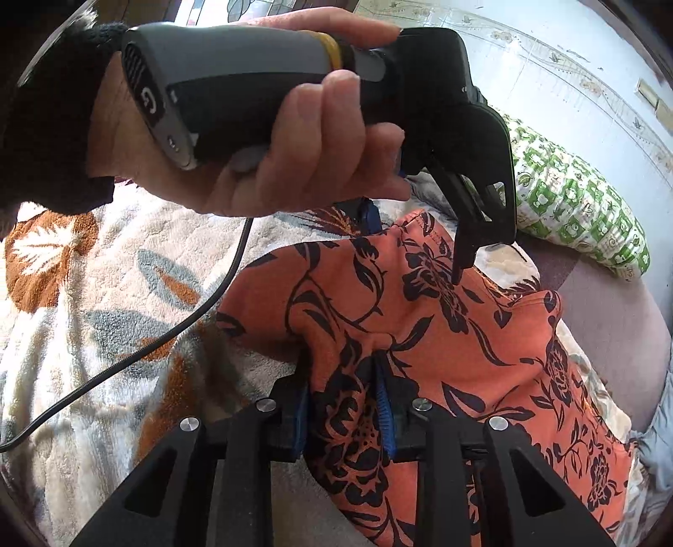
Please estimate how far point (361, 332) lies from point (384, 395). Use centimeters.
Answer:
4.2 centimeters
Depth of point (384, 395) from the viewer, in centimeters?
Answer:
Looks like 8.5 centimeters.
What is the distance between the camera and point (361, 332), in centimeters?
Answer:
Around 12.4 centimeters.
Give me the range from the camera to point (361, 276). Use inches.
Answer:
I'd say 5.7 inches.
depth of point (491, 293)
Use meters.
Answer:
0.197 meters from the camera.
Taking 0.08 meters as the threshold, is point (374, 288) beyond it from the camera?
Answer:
Yes
